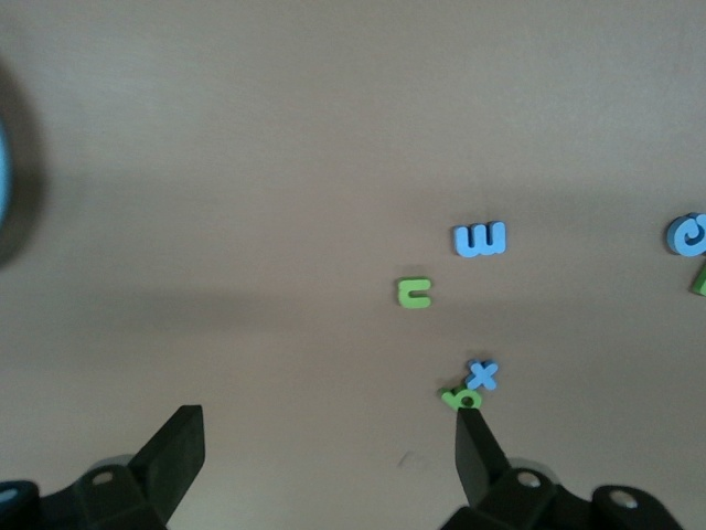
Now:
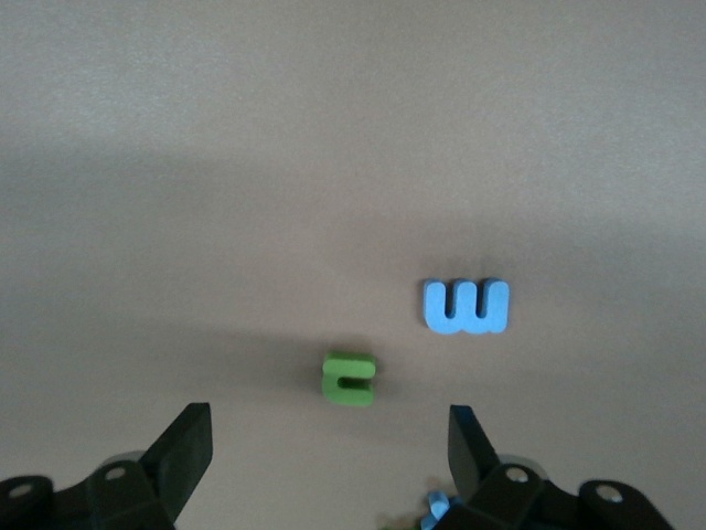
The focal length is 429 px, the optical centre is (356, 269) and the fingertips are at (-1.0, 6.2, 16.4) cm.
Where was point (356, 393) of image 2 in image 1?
[420, 300]
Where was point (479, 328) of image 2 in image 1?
[489, 251]
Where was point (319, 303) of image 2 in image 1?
[392, 247]
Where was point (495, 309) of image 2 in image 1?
[498, 239]
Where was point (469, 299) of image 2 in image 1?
[481, 235]
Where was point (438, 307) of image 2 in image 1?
[464, 242]
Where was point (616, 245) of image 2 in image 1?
[565, 193]
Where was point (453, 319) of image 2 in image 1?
[474, 248]
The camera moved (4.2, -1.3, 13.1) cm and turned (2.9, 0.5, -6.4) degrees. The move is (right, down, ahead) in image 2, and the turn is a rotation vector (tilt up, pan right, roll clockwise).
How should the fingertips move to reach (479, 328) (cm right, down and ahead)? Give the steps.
In image 1: (489, 251)
Lens distortion: small
Corrected for the turn = (489, 251) rotated by (-2.9, -0.5, 6.4) degrees = (485, 287)
Disparity in y = 287 - 328 = -41 px
Pixels from centre = 287 - 269 = 18 px
Depth = (focal length × move down - pixels from centre × move ahead) / disparity = (429 × (-1.3) - 18 × 13.1) / (-41) = (-557.7 - 235.8) / (-41) = -793.5 / (-41) = 19.4 cm
Right of the camera = (x - centre x) × depth / focal length = (479 - 356) × 19.4 / 429 = 5.6 cm
Down from the camera = (y - centre y) × depth / focal length = (328 - 269) × 19.4 / 429 = 2.7 cm
Offset = (right, down, depth) - fingertips = (5.6, 2.7, 19.4) - (-1.0, 6.2, 16.4) = (6.6, -3.5, 3.0) cm
Is that point where the fingertips would close? no
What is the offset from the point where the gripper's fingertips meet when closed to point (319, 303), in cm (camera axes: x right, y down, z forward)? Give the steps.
In image 1: (392, 247)
Lens distortion: small
Corrected for the turn = (392, 247) rotated by (-2.9, -0.5, 6.4) degrees = (389, 273)
Disparity in x = 389 - 319 = 70 px
Pixels from centre = 389 - 356 = 33 px
Depth = (focal length × move right - pixels from centre × move ahead) / disparity = (429 × 4.2 - 33 × 13.1) / 70 = (1801.8 - 432.3) / 70 = 1369.5 / 70 = 19.6 cm
Right of the camera = (x - centre x) × depth / focal length = (319 - 356) × 19.6 / 429 = -1.7 cm
Down from the camera = (y - centre y) × depth / focal length = (303 - 269) × 19.6 / 429 = 1.6 cm
Offset = (right, down, depth) - fingertips = (-1.7, 1.6, 19.6) - (-1.0, 6.2, 16.4) = (-0.7, -4.6, 3.2) cm
Is that point where the fingertips would close? no
